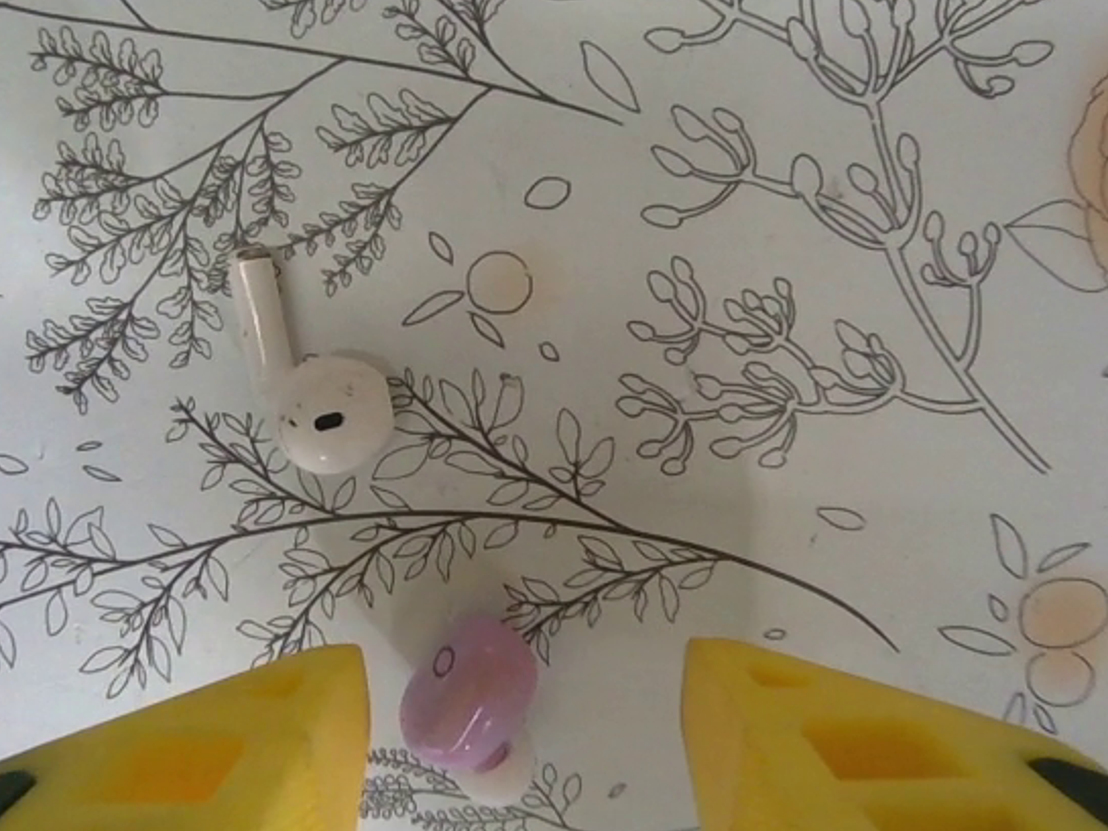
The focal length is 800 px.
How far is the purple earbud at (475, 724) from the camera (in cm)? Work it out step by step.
True span ≈ 2.0 cm
Edges: (443, 767), (530, 653)
Apparent span = √((530 - 443)² + (767 - 653)²) = 143 px
Depth = focal length × true span / apparent span = 800 × 2.0 / 143 = 11.2 cm
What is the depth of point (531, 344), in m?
0.112
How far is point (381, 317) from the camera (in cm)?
11.2
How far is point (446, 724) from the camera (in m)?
0.110
